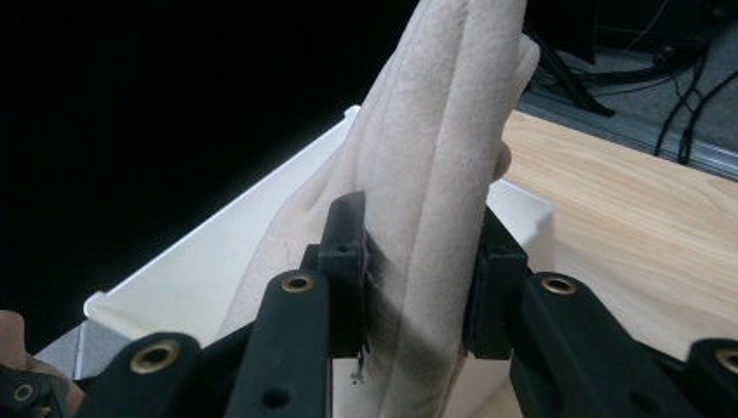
Query: How far into the scene is the spot at pixel <599, 53>, counting from the camera?
Result: 1.421 m
Query: How far is the spot at pixel <369, 286> from where the picture was taken?
Result: 0.086 m
Query: How much distance lies between the spot at pixel <717, 77> and the spot at pixel <376, 279>, point to point?
Result: 1.641 m
Query: 2 m — is the spot at pixel <543, 21> closer than that to the camera? Reply YES or NO.
Result: YES
Query: What's the camera depth reading for the spot at pixel <476, 129>?
Result: 0.075 m
Query: Distance of the spot at pixel <717, 77> from the lens?
Result: 1.205 m
Query: Give the depth of the spot at pixel <684, 141> relative to the camera.
Result: 1.102 m
